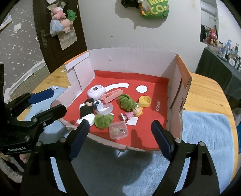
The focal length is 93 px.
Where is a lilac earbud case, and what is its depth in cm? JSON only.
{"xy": [95, 91], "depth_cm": 24.0}
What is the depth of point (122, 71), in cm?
29.1
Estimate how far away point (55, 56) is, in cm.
93.3
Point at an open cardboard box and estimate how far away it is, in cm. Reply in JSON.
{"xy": [129, 60], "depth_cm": 25.8}
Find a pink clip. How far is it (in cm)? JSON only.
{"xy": [111, 96], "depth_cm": 23.0}
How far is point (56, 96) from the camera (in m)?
0.291
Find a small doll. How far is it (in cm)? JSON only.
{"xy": [135, 113], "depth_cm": 18.9}
